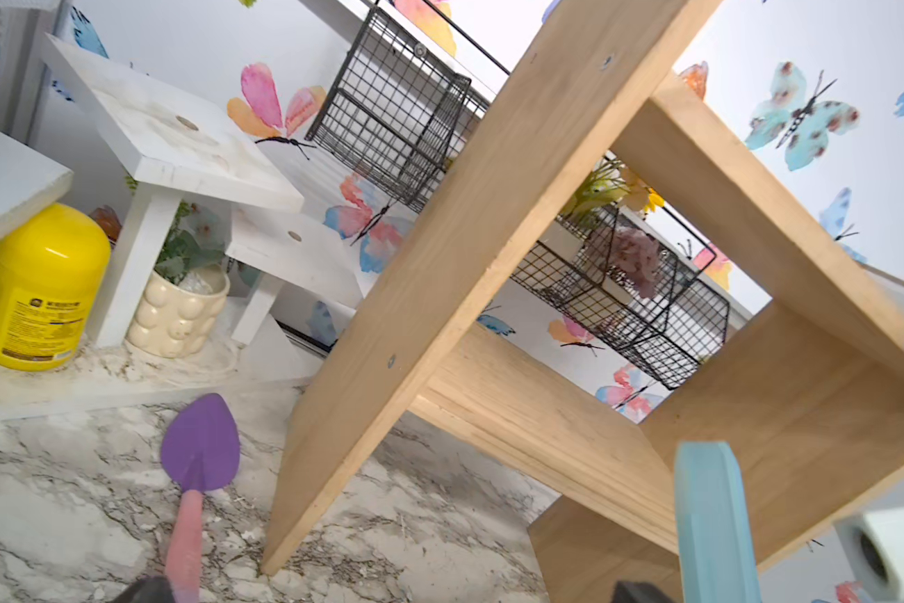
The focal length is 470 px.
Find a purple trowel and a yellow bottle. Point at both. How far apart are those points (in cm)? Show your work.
Purple trowel: at (201, 447), depth ~ 43.9 cm
Yellow bottle: at (48, 262), depth ~ 33.6 cm
Difference in the image plane ~ 16.2 cm
Depth difference = 43.9 - 33.6 = 10.3 cm
Distance = sqrt(difference in the image plane**2 + depth difference**2) = sqrt(16.2**2 + 10.3**2) = 19.2 cm
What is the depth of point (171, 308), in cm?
45.0
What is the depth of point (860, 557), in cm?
19.6
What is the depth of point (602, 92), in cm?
24.6
